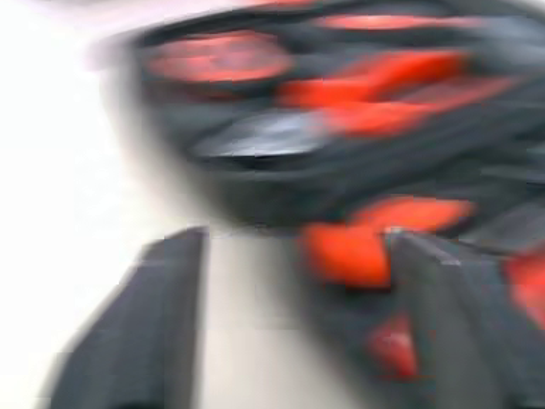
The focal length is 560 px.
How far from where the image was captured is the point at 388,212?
0.191 m

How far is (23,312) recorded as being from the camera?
7.06 inches

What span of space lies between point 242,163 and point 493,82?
13.6 centimetres

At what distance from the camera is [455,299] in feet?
0.264

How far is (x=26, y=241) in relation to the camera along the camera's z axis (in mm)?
204

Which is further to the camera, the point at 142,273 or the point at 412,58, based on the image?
the point at 412,58

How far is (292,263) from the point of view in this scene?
0.661ft

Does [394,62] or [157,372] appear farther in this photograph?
[394,62]

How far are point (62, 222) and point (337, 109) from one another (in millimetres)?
123

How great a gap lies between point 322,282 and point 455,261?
0.315ft

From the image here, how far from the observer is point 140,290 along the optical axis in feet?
0.253

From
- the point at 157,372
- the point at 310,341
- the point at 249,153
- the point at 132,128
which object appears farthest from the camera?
the point at 132,128

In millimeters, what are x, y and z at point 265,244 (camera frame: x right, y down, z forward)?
(-3, 15, 209)

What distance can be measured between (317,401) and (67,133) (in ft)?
0.568

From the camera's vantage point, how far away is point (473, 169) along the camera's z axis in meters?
0.219

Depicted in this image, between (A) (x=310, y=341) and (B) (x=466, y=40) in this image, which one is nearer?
(A) (x=310, y=341)

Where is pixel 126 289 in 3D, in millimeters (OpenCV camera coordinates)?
(-20, 12, 77)

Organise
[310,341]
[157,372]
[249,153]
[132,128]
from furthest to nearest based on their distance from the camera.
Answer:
[132,128] → [249,153] → [310,341] → [157,372]

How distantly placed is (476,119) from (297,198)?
0.095 meters

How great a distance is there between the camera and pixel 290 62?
27.6 cm

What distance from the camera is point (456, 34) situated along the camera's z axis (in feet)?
1.027

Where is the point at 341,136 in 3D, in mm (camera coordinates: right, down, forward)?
(28, -27, 226)

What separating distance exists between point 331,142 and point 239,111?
4.5 centimetres
